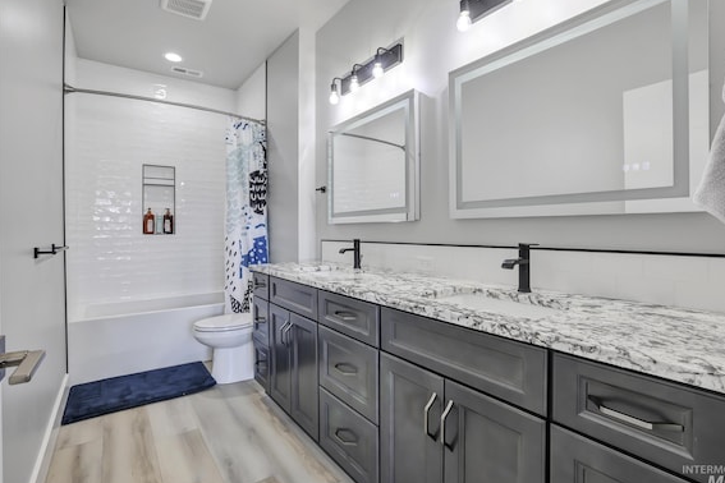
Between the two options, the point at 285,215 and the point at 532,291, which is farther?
the point at 285,215

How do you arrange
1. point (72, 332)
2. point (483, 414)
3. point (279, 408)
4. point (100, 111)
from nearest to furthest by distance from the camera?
point (483, 414) → point (279, 408) → point (72, 332) → point (100, 111)

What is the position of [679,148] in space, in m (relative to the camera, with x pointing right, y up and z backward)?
(0.96, 0.28, -1.10)

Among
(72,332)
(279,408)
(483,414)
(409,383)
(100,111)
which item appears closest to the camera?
(483,414)

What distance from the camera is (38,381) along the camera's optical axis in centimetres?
168

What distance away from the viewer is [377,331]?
1.38 meters

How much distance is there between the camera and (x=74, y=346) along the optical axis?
274 cm

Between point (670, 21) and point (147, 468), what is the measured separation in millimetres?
2718

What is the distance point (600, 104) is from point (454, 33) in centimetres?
85

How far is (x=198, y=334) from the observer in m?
2.69

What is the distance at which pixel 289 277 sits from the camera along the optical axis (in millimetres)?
2015

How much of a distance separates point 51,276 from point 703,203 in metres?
2.88

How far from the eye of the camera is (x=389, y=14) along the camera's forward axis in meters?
2.19

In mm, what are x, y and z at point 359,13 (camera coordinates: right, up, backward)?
(-16, 1526, -2427)

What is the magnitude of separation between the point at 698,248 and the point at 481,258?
2.45ft

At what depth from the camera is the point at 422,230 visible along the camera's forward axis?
201 centimetres

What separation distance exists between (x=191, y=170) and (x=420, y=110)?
113 inches

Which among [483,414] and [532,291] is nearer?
[483,414]

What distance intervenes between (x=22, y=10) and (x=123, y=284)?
8.70 feet

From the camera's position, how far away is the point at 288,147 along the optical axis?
10.0ft

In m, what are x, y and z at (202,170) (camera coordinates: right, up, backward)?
(-1.73, 0.77, -3.97)

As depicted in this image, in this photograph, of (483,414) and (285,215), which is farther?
(285,215)

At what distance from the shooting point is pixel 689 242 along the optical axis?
1094 mm
